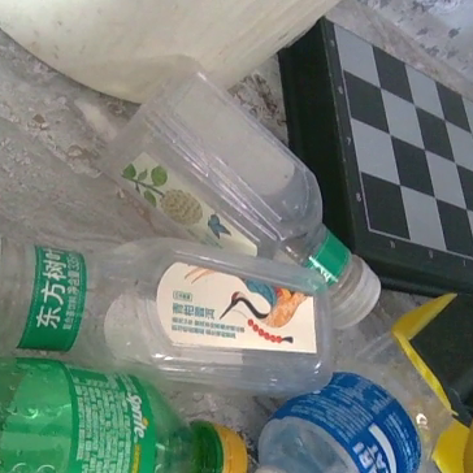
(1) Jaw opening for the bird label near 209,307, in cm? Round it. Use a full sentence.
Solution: To fit around the bird label near 209,307, the fingers should spread 3 cm.
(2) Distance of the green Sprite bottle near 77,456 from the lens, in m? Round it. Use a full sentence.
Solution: From where the picture was taken, the green Sprite bottle near 77,456 is about 0.15 m away.
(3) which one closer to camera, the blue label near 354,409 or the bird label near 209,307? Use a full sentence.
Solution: In this photo, of the blue label near 354,409 and the bird label near 209,307, the one closer to the camera is the bird label.
